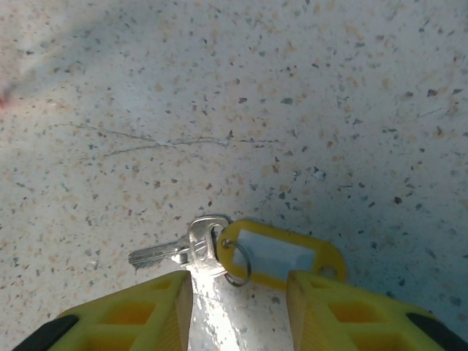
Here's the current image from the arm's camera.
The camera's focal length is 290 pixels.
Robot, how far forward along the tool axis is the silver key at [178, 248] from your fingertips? That'd be 30 millimeters.
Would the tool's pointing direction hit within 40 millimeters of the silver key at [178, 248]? yes
